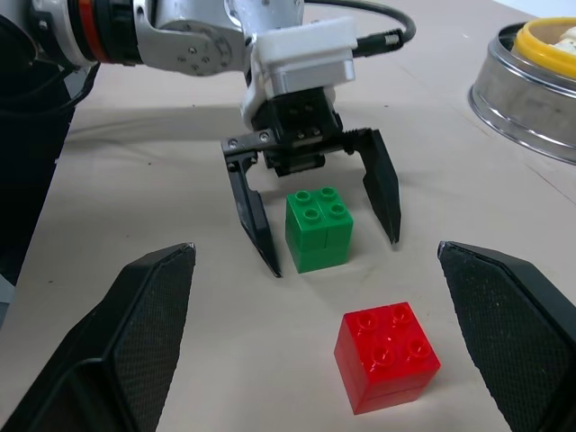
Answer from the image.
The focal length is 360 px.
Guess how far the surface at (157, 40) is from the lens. Roughly 8.9in from the viewpoint.
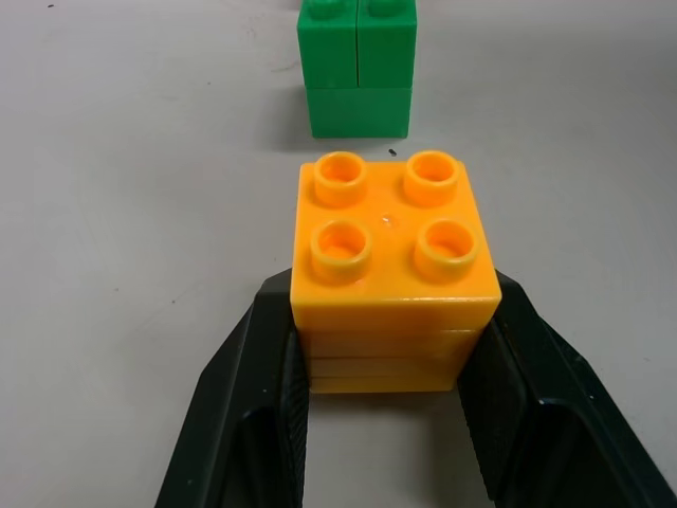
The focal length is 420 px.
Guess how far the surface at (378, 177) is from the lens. Roughly 3.2in from the viewpoint.
